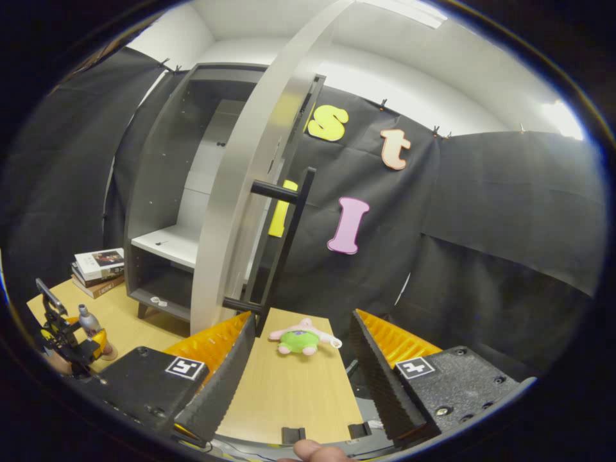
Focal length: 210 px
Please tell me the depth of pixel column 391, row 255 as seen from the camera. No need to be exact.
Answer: About 92 centimeters.
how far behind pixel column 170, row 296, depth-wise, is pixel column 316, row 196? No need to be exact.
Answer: About 38 centimeters.
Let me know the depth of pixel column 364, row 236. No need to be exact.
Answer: About 92 centimeters.
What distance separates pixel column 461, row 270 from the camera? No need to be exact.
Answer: About 66 centimeters.
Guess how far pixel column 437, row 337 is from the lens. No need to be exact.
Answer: About 63 centimeters.
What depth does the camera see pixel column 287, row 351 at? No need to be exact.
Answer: About 59 centimeters.
